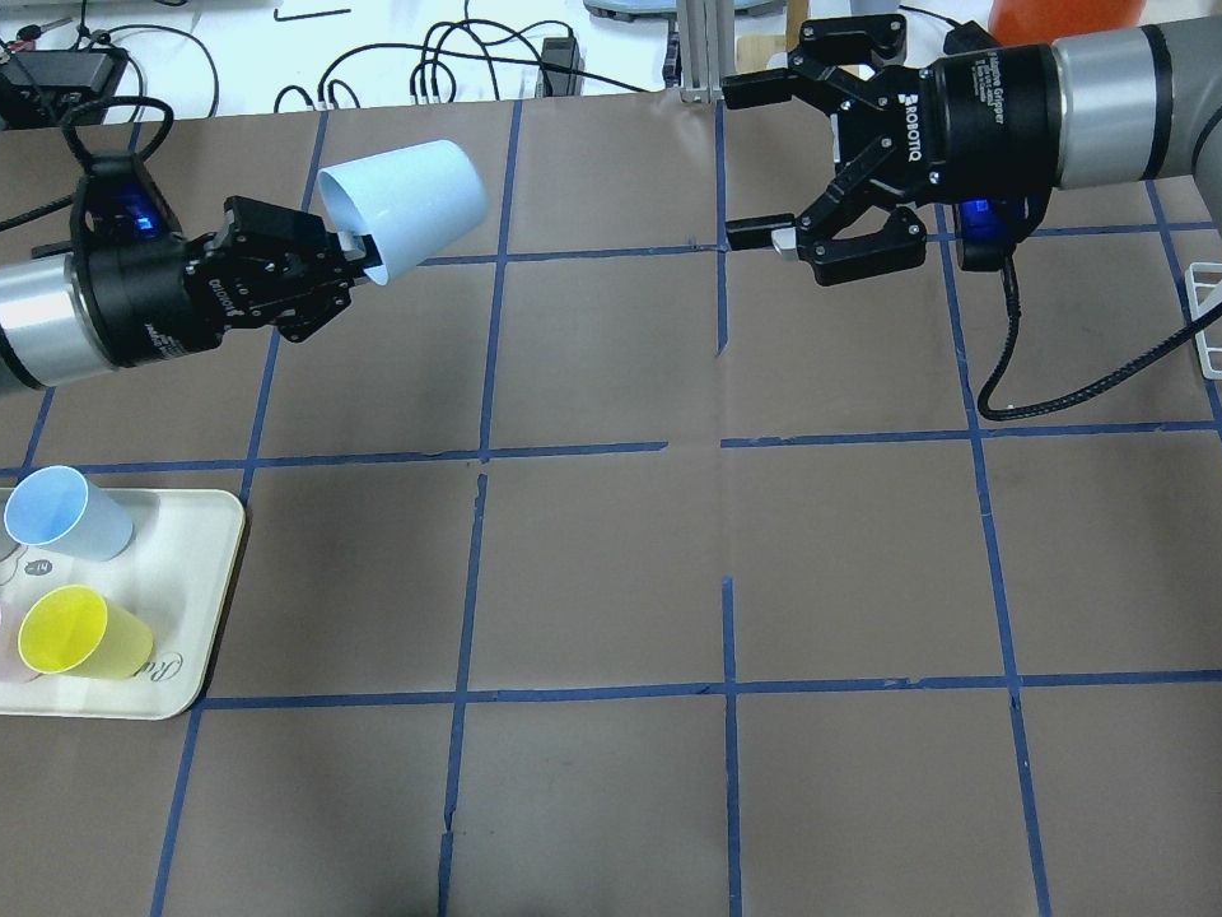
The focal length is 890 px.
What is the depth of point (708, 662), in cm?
79.6
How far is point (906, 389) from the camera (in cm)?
90.1
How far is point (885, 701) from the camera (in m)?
0.772
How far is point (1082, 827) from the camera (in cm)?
72.5
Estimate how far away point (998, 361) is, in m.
0.906
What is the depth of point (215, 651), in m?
0.825
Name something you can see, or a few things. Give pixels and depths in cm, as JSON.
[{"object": "aluminium frame post", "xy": [707, 28], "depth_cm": 97.3}, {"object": "orange bucket with lid", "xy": [1011, 23], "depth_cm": 112.0}, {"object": "wooden mug tree stand", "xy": [755, 50], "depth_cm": 119.7}, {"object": "yellow plastic cup", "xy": [75, 631], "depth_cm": 80.6}]
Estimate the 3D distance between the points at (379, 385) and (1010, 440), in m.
0.647
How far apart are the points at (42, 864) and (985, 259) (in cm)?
89.4
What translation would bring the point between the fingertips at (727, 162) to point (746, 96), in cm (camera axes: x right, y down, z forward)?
1.1, -4.2, 1.1
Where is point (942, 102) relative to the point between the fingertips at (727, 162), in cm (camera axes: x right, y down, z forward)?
10.5, -1.0, -5.8
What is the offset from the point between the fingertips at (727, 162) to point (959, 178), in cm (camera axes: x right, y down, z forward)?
11.7, 2.3, -4.3
